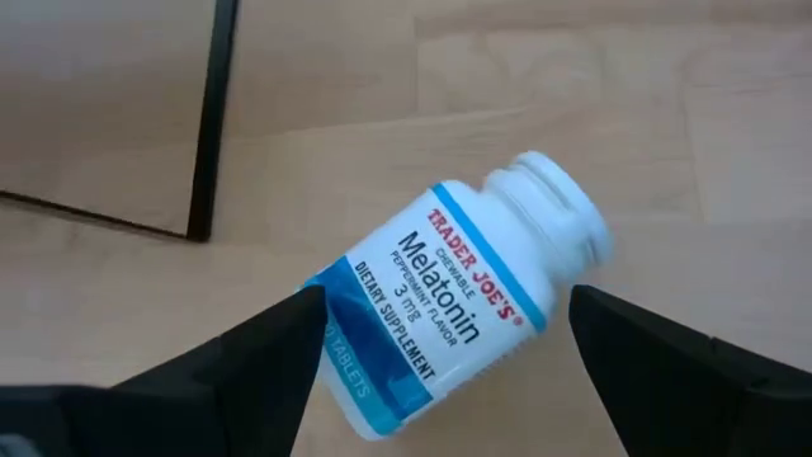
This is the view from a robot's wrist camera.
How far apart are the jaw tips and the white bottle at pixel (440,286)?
13 mm.
